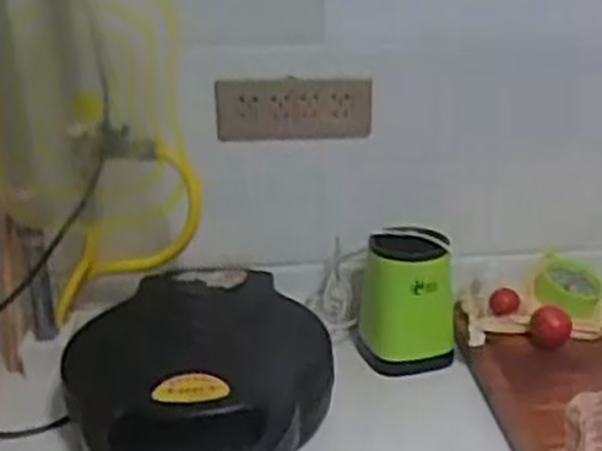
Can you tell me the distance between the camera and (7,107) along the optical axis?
1073 millimetres

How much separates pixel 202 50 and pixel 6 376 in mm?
486

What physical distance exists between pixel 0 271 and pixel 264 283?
0.332 meters

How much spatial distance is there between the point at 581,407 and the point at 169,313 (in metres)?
0.483

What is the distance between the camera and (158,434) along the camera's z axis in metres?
0.903

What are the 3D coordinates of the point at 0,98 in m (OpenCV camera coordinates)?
(-0.347, -0.146, 1.072)

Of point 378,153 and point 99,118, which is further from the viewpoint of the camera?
point 378,153

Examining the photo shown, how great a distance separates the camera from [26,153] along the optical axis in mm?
1088

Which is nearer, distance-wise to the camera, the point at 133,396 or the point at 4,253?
the point at 133,396

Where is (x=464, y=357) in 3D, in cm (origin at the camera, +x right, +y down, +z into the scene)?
(22.5, 18.2, 122.3)

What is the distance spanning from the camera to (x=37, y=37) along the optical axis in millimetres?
1043

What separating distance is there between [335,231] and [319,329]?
201 millimetres

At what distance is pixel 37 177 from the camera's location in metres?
1.096

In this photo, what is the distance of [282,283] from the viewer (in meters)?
1.286

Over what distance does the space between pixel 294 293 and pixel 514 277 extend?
33.8cm

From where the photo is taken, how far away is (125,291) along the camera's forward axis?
47.08 inches

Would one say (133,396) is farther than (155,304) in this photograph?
No

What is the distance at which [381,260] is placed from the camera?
45.11 inches

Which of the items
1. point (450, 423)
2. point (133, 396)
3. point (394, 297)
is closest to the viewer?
point (133, 396)

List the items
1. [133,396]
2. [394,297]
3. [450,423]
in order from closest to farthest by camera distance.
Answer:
[133,396]
[450,423]
[394,297]

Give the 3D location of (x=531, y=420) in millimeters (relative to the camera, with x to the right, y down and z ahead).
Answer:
(273, 232, 1040)

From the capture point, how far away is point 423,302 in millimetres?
1161

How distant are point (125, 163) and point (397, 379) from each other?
17.80 inches
